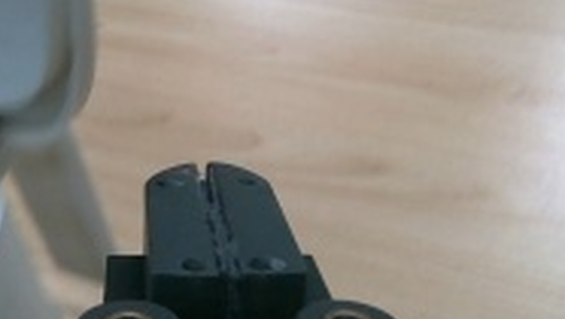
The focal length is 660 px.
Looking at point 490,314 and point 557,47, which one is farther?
point 557,47

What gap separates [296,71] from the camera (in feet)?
1.00

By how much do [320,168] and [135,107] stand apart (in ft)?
0.29

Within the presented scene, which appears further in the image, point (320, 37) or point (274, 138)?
point (320, 37)

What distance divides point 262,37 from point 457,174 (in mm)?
122

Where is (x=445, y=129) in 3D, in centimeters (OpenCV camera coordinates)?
(6.0, -1.1, 27.2)

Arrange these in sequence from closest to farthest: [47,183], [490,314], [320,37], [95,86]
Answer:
[47,183], [490,314], [95,86], [320,37]

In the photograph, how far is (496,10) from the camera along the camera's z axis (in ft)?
1.10

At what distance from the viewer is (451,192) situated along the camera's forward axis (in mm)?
245

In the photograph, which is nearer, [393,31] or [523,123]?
[523,123]

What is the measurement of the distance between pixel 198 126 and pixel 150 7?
0.361 ft

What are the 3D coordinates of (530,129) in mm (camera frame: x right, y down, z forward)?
(90, -11, 271)

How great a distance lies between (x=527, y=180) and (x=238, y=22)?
6.21 inches

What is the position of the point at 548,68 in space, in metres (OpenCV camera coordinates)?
(0.106, -0.037, 0.300)

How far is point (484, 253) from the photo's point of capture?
22.4 cm

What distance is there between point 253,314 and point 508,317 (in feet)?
0.49

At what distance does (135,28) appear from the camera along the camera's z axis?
0.34 m

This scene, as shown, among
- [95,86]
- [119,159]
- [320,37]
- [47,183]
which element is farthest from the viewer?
[320,37]

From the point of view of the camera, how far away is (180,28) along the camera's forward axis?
1.106 ft

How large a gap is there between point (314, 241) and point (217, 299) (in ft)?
0.50

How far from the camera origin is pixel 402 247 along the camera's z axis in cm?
22.6

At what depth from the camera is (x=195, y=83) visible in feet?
0.98

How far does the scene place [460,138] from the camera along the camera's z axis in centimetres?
26.8
